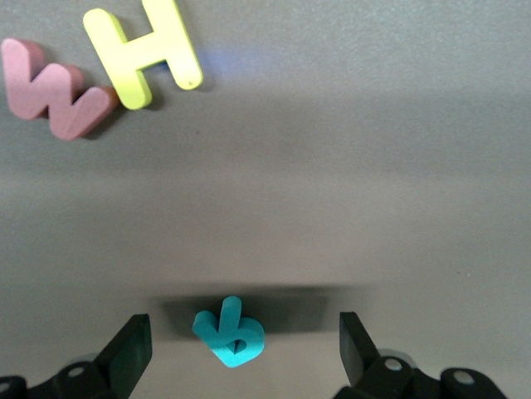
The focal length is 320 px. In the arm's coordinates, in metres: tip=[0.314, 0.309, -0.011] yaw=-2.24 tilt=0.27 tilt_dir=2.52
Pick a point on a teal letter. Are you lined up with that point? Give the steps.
Teal letter: at (229, 333)
Going straight down, the gripper lands at: (246, 317)
Gap right in the picture ~ -0.007 m
Gap up in the picture ~ 0.003 m
Picture right, in the arm's axes = (cos(yaw), sin(yaw)) = (cos(-2.24), sin(-2.24)) = (-0.620, -0.784)
Picture up, in the arm's axes = (-sin(yaw), cos(yaw)) = (0.784, -0.620)
Move = gap right * picture right + gap up * picture up = -0.007 * (-0.620, -0.784) + 0.003 * (0.784, -0.620) = (0.007, 0.004) m
New position = tip + move = (0.314, 0.309) + (0.007, 0.004) = (0.321, 0.313) m
Distance to move = sqrt(0.007**2 + 0.004**2) = 0.008 m
Lined up (within 0.02 m)? 0.008 < 0.02, so yes
